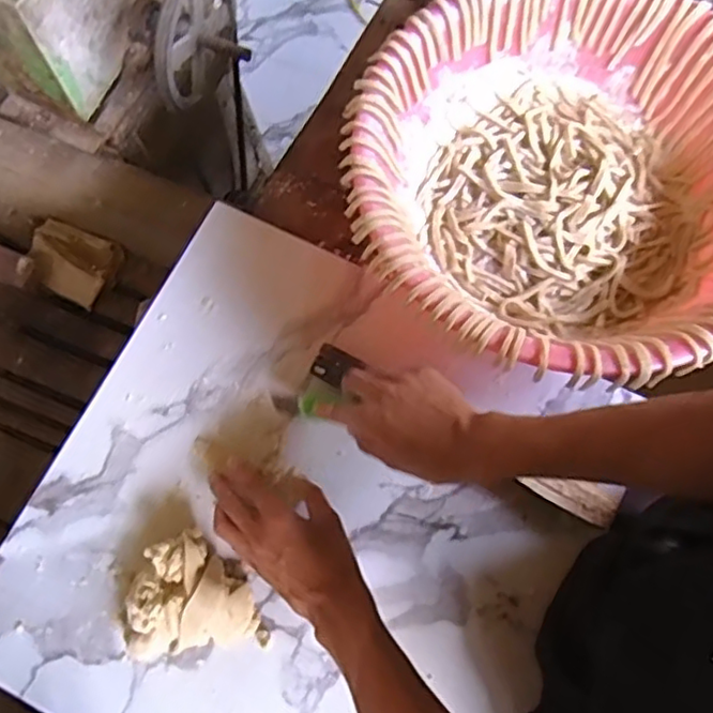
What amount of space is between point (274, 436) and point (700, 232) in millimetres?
480

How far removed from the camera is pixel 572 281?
2.248 feet

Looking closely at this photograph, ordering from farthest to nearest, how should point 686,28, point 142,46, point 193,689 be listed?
point 142,46 > point 686,28 > point 193,689

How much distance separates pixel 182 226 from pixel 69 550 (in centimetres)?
52.1

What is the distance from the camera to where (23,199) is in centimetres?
108.4

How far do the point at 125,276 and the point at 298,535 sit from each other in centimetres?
73.3

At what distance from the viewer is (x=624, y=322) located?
2.199ft

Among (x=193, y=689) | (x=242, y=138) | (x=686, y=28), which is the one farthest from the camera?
(x=242, y=138)

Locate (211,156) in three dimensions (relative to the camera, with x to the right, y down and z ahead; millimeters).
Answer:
(-276, -379, 1283)

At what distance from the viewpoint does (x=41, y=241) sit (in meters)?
1.081

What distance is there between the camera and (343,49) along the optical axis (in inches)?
71.45

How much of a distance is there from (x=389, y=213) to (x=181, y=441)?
0.292 m

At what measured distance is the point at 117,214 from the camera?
3.282ft

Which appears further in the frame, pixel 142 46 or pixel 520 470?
pixel 142 46

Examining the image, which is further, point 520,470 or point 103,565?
point 103,565

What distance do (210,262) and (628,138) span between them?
1.574 ft

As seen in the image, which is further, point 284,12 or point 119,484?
point 284,12

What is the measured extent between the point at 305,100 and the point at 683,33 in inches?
47.94

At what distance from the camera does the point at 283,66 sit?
1783mm

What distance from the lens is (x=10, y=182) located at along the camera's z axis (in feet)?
3.330

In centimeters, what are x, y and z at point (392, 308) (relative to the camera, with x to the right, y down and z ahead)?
(3.7, -4.8, 68.7)

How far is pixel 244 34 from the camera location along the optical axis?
1.794m

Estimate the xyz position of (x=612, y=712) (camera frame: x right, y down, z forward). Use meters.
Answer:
(0.151, 0.210, 0.399)
